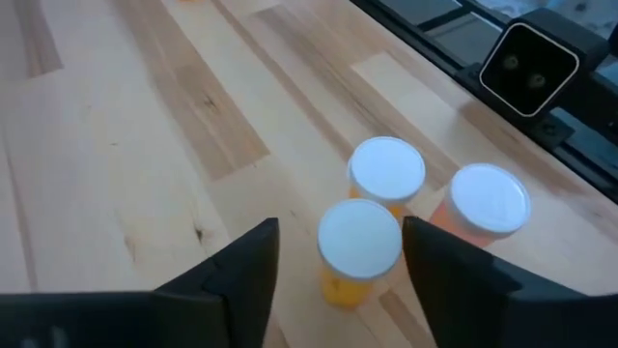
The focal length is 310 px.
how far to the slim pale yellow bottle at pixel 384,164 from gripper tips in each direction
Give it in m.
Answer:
The move is 0.015 m to the right, 0.022 m up and 0.008 m forward.
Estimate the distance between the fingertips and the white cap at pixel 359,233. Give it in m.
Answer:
Around 0.014 m to the white cap at pixel 359,233.
